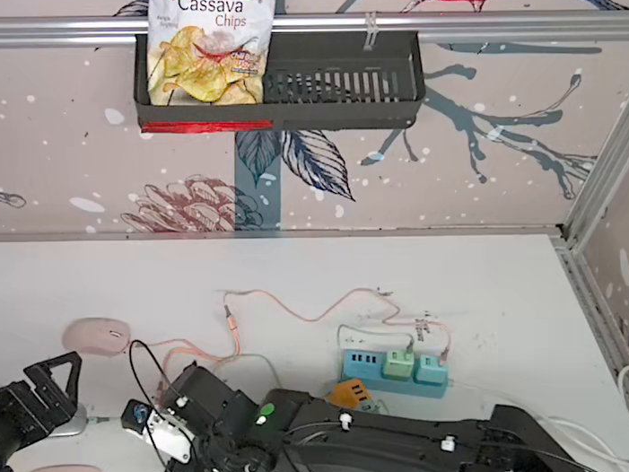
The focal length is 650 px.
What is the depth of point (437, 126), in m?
1.111
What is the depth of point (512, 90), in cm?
106.0
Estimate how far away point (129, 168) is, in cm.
117.9
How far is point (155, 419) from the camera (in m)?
0.769
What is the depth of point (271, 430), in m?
0.635
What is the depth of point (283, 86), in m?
1.074
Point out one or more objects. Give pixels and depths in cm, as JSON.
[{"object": "right rear frame post", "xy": [604, 169], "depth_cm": 114.3}]
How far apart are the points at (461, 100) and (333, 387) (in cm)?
51.8
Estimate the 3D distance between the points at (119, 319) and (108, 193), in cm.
25.7
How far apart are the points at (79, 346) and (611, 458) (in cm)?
80.2
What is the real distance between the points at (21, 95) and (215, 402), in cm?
66.0
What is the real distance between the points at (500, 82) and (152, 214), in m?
0.645
